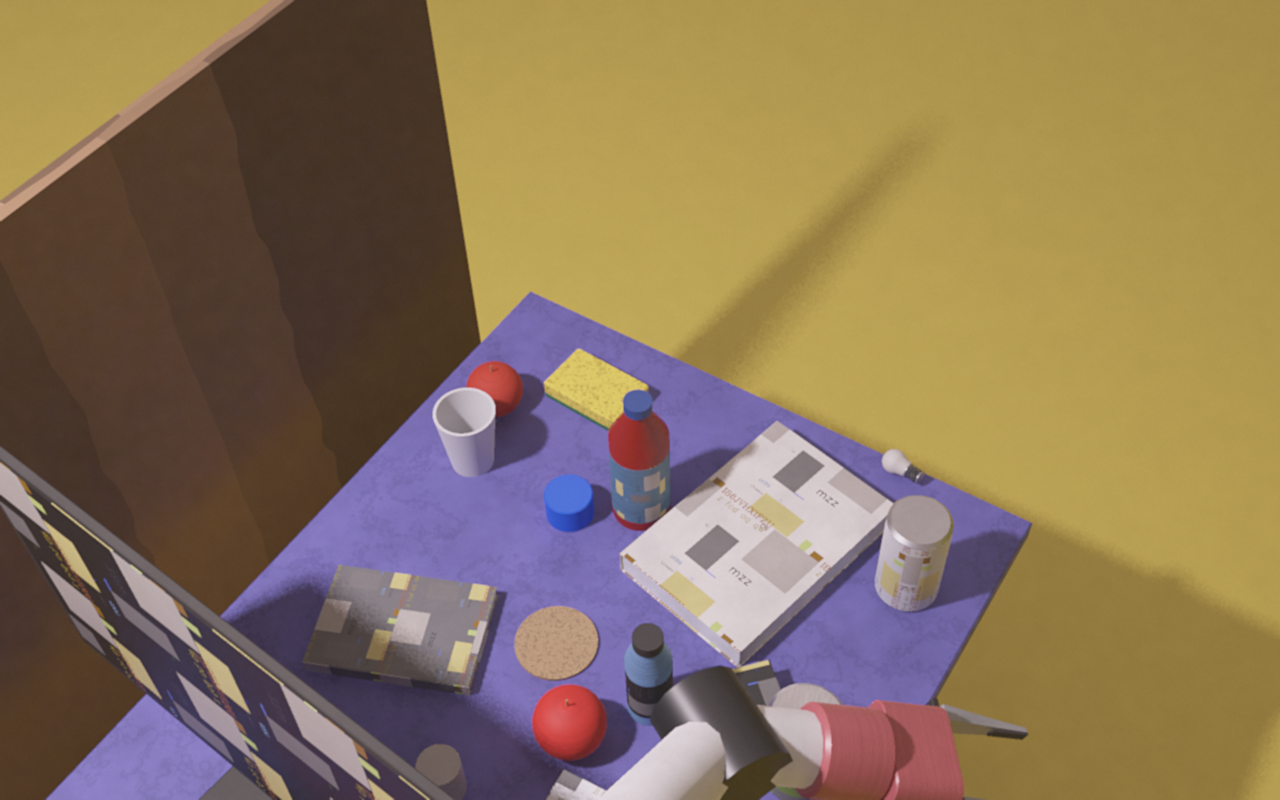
i need the depth for point (x=868, y=434)
I need it in feet. Leave out the unit.
7.9
how far away is the bottle near (x=639, y=463) from the camera in this shot
I need it in feet. Leave out the unit.
4.8
depth from camera for the book near (x=402, y=629)
I need it in feet. Leave out the unit.
4.8
How far from the camera would you say the cylinder near (x=443, y=769) is, in feet? Leave out the unit.
4.4
How much is the distance from the cylinder near (x=443, y=769) to the bottle near (x=639, y=463), in feet? Leave out the unit.
1.2
Tell me the distance between the camera and point (x=129, y=592). I need it in feet. Leave out the unit.
3.6
I'd like the distance from the camera to point (x=654, y=222). I need it in feet. Leave out the unit.
9.0
